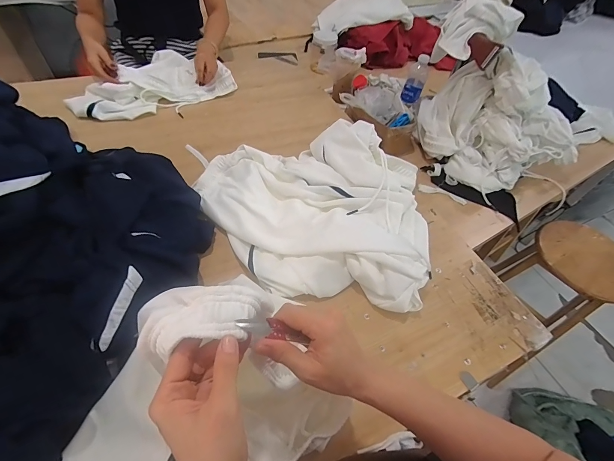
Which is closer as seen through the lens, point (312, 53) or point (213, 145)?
point (213, 145)

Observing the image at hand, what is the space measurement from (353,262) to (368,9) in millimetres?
1160

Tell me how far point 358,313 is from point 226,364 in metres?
0.357

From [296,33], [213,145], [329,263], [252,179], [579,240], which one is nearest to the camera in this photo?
[329,263]

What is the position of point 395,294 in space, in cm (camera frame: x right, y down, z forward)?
(15.8, 11.3, 54.5)

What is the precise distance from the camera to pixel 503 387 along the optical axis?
1249 mm

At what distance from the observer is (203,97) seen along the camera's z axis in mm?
909

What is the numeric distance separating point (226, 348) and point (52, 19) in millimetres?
2390

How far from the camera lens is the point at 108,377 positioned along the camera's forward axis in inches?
16.89

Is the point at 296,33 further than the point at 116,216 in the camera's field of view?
Yes

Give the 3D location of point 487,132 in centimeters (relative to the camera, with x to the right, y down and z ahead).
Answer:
(49.1, -26.6, 82.9)

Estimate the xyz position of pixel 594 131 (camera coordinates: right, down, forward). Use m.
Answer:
(0.992, -0.341, 1.055)

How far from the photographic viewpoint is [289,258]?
0.597 metres

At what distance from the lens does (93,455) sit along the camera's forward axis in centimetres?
40.1

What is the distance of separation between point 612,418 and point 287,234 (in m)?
1.523

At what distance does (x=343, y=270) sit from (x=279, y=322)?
0.999 ft

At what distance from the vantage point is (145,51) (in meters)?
1.055

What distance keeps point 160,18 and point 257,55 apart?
33.7 cm

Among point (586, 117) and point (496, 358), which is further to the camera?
point (586, 117)

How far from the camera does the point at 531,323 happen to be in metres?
0.574

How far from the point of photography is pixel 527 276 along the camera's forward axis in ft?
5.486

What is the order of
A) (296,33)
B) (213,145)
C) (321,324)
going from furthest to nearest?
(296,33), (213,145), (321,324)

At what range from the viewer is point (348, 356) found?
0.949 ft
